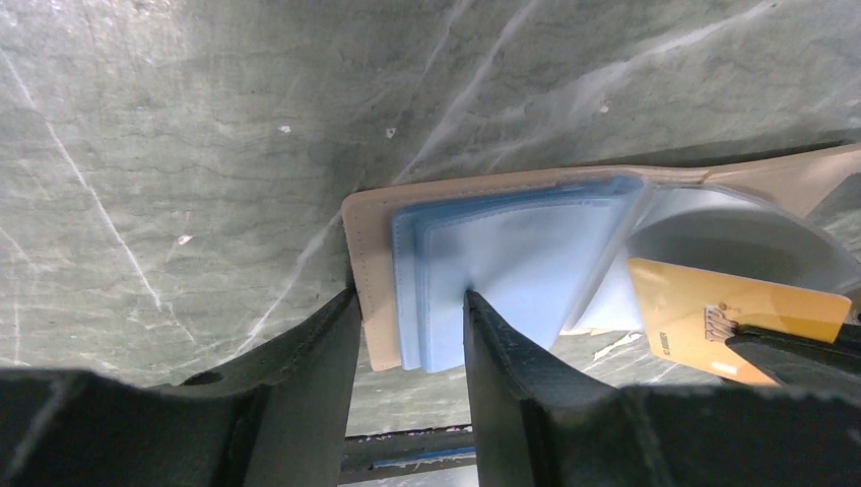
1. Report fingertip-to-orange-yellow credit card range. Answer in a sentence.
From the fingertips, the distance to the orange-yellow credit card comes to 0.097 m.
